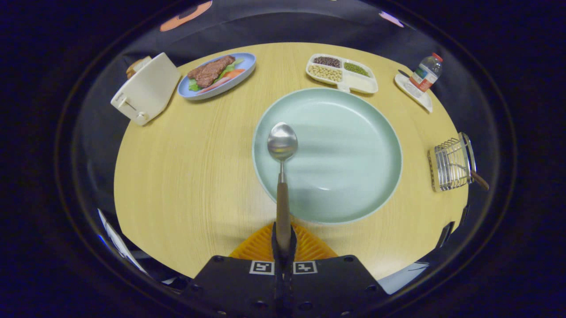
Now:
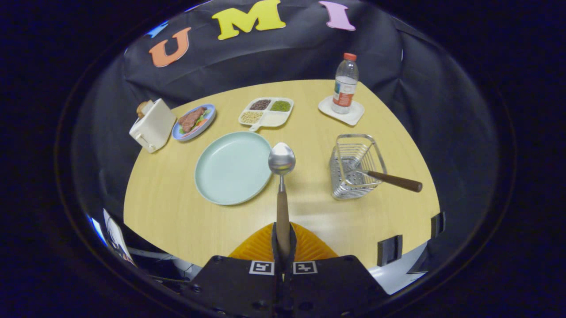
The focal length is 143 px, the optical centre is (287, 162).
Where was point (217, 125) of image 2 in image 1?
[261, 78]
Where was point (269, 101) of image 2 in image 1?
[337, 60]
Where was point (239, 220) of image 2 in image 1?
[352, 237]
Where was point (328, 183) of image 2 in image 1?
[429, 176]
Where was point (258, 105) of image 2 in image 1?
[326, 61]
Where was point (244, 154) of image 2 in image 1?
[343, 127]
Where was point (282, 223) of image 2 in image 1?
on the gripper
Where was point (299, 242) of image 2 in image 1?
on the gripper
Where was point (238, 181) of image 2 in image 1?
[347, 175]
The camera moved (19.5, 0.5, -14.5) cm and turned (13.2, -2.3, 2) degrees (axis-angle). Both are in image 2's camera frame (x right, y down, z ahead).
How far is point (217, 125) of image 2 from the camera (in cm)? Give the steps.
In image 1: (261, 78)
Lens distortion: too large to triangulate
Estimated depth ≈ 43.5 cm
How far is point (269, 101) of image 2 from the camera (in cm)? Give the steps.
In image 1: (337, 60)
Lens distortion: too large to triangulate
Estimated depth ≈ 45.5 cm
